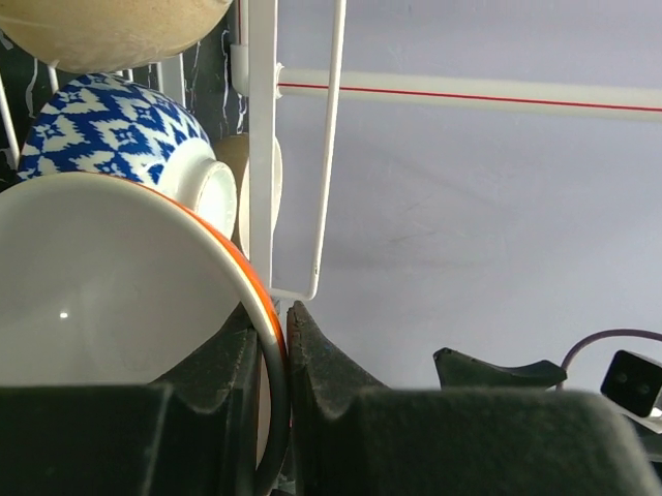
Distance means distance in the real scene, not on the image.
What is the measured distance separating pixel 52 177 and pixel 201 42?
29.5 cm

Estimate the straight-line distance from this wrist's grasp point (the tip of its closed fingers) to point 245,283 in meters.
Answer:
0.043

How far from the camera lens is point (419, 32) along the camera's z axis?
0.570 meters

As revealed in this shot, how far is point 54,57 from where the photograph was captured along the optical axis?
5.84 inches

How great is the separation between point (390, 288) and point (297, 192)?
207 mm

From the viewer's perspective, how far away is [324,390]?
0.242 feet

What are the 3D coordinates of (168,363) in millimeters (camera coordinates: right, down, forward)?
(-56, 39, 147)

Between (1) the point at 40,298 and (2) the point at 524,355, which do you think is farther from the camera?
(2) the point at 524,355

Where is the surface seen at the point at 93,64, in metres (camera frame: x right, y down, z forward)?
(-0.088, -0.068, 0.157)

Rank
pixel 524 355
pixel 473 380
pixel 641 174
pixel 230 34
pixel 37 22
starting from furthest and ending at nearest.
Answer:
pixel 524 355 → pixel 641 174 → pixel 230 34 → pixel 473 380 → pixel 37 22

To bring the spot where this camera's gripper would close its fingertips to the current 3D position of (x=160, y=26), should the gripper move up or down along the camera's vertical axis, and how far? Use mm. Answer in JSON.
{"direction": "up", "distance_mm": 95}

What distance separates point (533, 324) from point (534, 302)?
3.8 centimetres

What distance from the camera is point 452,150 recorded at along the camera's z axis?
24.20 inches

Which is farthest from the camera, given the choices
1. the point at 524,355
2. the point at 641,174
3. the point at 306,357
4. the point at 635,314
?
the point at 524,355

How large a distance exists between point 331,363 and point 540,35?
0.587 meters

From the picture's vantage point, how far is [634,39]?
1.765ft

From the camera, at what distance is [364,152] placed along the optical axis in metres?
0.635

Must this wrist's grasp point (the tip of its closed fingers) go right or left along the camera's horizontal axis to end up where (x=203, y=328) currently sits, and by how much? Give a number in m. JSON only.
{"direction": "left", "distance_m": 0.022}

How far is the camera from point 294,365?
0.089m

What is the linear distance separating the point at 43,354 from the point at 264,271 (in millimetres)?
149

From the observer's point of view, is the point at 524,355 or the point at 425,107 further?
the point at 524,355

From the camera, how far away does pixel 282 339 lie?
0.110 meters

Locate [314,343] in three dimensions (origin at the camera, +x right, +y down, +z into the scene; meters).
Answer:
(-0.004, 0.021, 0.100)

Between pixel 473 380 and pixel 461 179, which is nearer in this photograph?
pixel 473 380

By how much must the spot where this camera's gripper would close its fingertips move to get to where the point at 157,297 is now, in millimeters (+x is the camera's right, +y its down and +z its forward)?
(-38, -3, -6)

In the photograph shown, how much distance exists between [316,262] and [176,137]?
114 millimetres

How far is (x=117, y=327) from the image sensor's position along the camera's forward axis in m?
0.148
